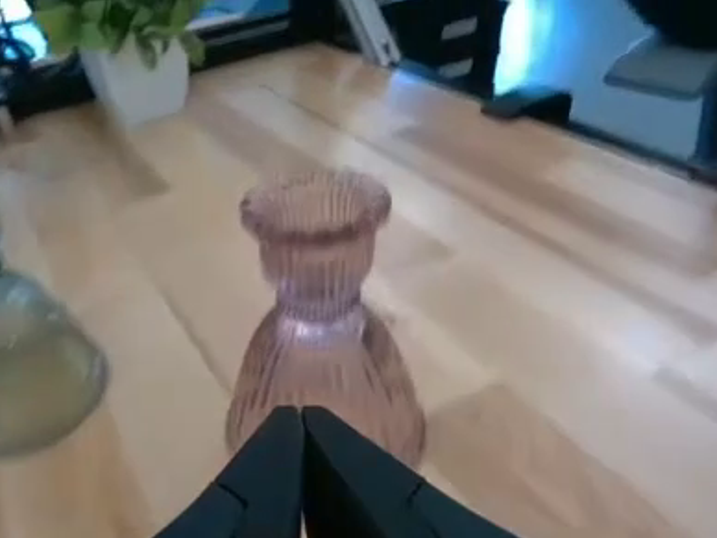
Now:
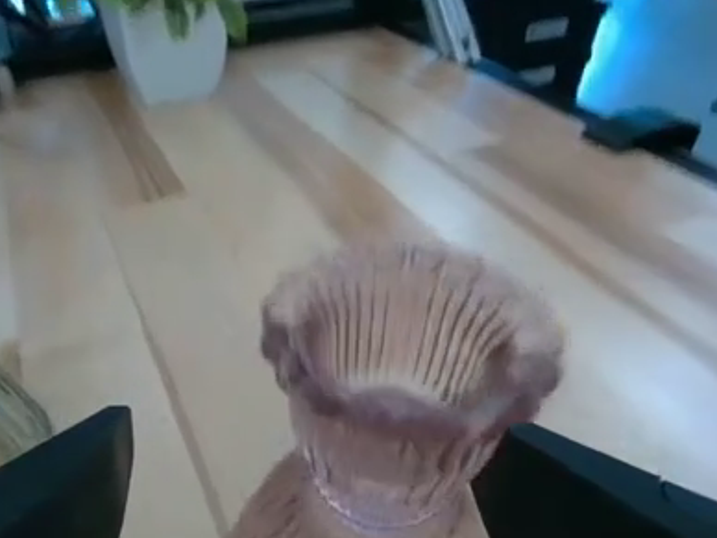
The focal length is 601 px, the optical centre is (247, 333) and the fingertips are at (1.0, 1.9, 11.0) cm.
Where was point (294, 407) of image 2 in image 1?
[267, 253]
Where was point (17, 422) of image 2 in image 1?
[81, 354]
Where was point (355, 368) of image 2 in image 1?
[297, 221]
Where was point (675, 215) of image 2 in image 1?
[551, 163]
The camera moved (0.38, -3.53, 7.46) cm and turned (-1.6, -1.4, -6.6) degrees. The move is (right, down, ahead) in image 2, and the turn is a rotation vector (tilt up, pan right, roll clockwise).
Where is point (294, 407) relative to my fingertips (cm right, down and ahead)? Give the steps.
In image 1: (267, 253)
Lens distortion: small
Without the rotation = (267, 253) rotated by (1.6, 1.4, 6.6) degrees = (292, 239)
Disparity in y = 239 - 407 = -168 px
Pixels from centre = 239 - 333 = -94 px
Depth = (focal length * move down - pixels from centre * move ahead) / disparity = (601 * (-3.53) - (-94) * 7.46) / (-168) = (-2121.53 - (-701.24)) / (-168) = -1420.29 / (-168) = 8.5 cm
Right of the camera = (x - centre x) * depth / focal length = (294 - 247) * 8.5 / 601 = 0.7 cm
Down from the camera = (y - centre y) * depth / focal length = (407 - 333) * 8.5 / 601 = 1.0 cm
Offset = (right, down, depth) - fingertips = (0.7, 1.0, 8.5) - (1.0, 1.9, 11.0) = (-0.3, -0.9, -2.5) cm
Is that point where the fingertips would close? maybe
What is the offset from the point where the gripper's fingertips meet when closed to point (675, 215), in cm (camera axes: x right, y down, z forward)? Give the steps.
In image 1: (551, 163)
Lens distortion: small
Without the rotation = (551, 163) rotated by (1.6, 1.4, 6.6) degrees = (591, 180)
Disparity in x = 591 - 675 = -84 px
Pixels from centre = 591 - 247 = 344 px
Depth = (focal length * move right - pixels from centre * move ahead) / disparity = (601 * 0.38 - 344 * 7.46) / (-84) = (228.38 - 2566.24) / (-84) = -2337.86 / (-84) = 27.8 cm
Right of the camera ~ 20.1 cm
Down from the camera ~ -5.6 cm
Offset = (right, down, depth) - fingertips = (20.1, -5.6, 27.8) - (1.0, 1.9, 11.0) = (19.1, -7.5, 16.8) cm
Is that point where the fingertips would close? no
